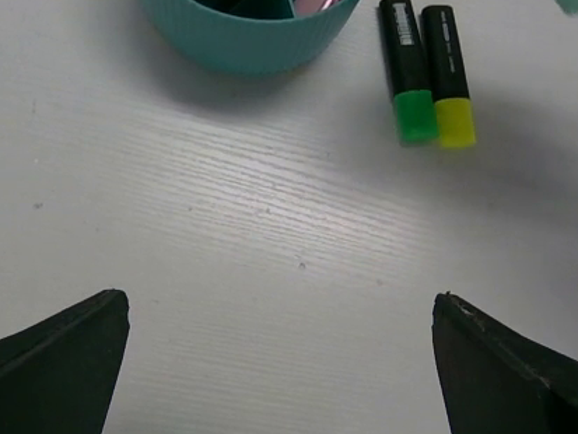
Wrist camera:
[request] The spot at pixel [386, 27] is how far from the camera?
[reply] 15.5 in.
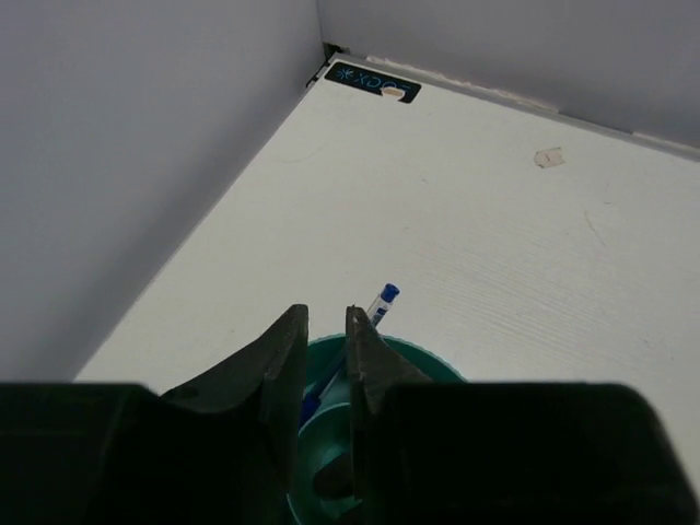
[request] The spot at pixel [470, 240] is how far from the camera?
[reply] 14.9 in.
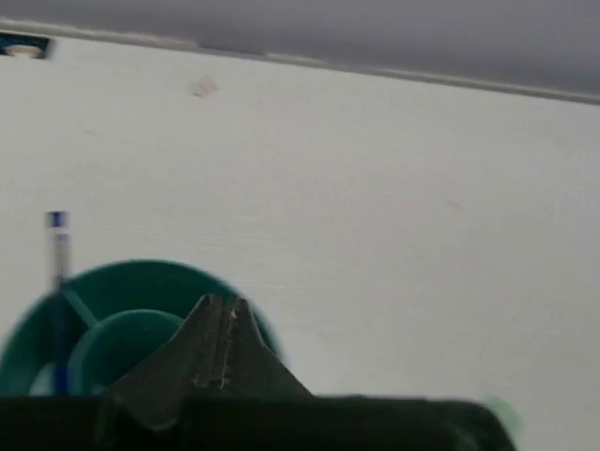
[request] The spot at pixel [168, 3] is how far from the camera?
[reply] 21.5 in.
